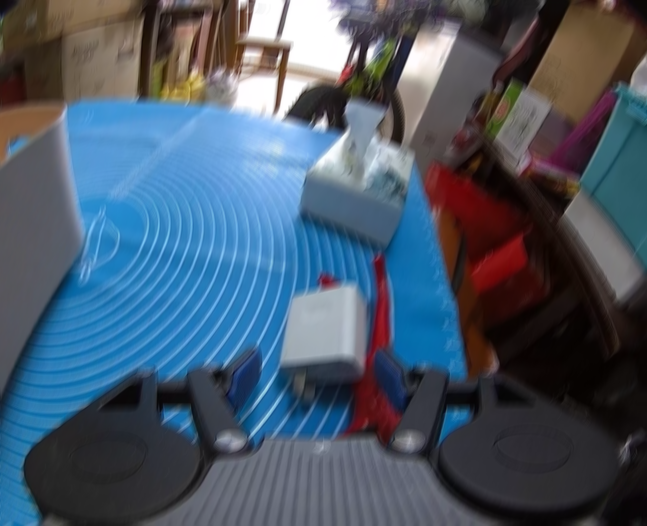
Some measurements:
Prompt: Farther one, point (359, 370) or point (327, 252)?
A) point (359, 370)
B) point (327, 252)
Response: B

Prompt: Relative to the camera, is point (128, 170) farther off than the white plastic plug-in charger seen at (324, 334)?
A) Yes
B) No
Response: A

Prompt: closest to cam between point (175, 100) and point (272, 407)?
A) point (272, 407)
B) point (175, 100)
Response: A

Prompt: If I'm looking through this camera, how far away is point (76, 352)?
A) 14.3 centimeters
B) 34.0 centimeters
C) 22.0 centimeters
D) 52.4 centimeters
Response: A

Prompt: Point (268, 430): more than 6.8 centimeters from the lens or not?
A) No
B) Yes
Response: B

